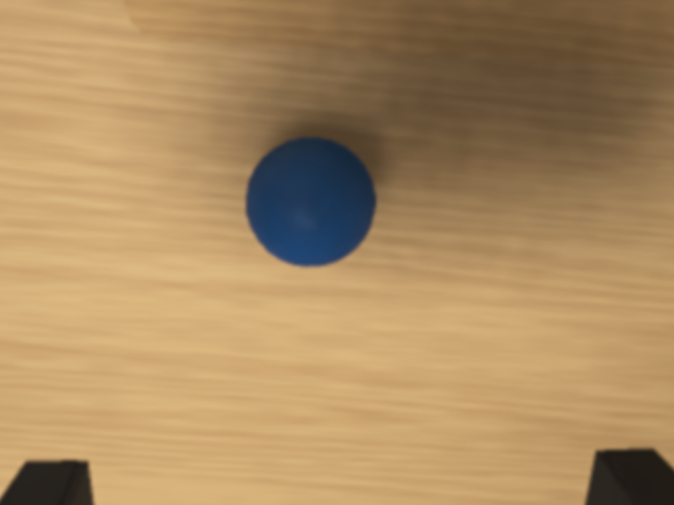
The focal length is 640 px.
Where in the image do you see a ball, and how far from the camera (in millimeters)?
(310,202), 189 millimeters

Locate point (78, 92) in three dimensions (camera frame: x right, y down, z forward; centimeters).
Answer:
(-8.7, -5.4, 20.9)

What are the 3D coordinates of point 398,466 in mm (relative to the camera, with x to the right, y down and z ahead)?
(26, 94, 289)

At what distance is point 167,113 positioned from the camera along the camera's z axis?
0.705ft

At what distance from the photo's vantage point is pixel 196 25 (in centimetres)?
20.2

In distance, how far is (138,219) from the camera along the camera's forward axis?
0.753 feet

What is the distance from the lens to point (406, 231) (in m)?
0.242

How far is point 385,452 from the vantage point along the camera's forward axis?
285 mm

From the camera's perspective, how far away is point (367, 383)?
26.9 cm

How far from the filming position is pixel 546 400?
0.281 m

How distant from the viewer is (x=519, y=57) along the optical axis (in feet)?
0.711
